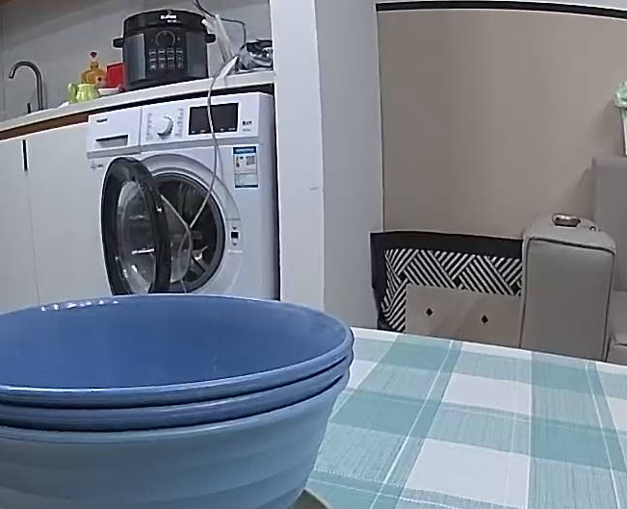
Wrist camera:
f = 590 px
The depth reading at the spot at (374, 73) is 1.9 m.
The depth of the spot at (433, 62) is 1.9 m.
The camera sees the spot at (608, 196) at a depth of 1.6 m.
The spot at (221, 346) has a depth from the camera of 0.3 m.
